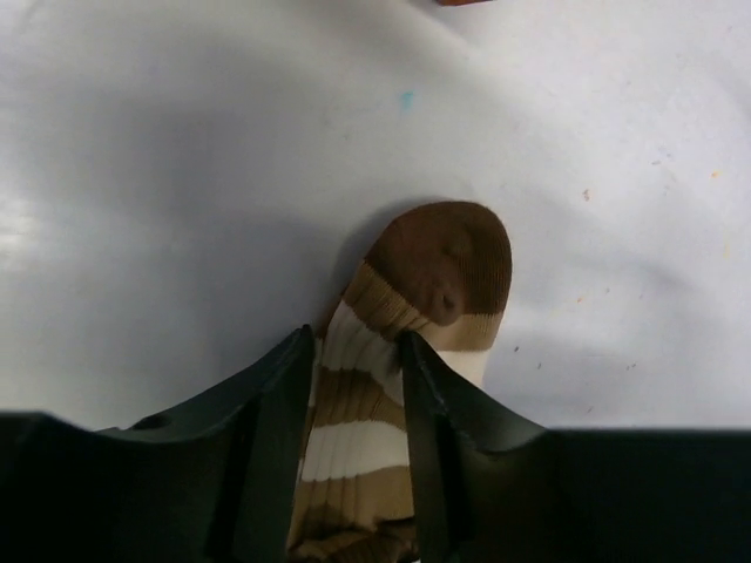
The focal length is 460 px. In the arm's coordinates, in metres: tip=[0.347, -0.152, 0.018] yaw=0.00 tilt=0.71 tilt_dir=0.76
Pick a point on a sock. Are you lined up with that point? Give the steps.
Sock: at (434, 276)
Spot straight below the gripper: (348, 332)
Offset right in the image ≈ 0.032 m
Offset up in the image ≈ 0.015 m
Image right, in the arm's axes = (cos(yaw), sin(yaw)) = (cos(0.00), sin(0.00)) = (1.000, 0.000)
Image up, in the arm's axes = (-sin(yaw), cos(yaw)) = (0.000, 1.000)
Move = offset right * image right + offset up * image up = 0.032 * (1.000, 0.000) + 0.015 * (0.000, 1.000) = (0.032, 0.015) m
Target = tip + move = (0.347, -0.152) + (0.032, 0.015) = (0.379, -0.137) m
Distance to move = sqrt(0.032^2 + 0.015^2) = 0.035 m
Lined up (within 0.02 m)? 0.035 >= 0.02, so no
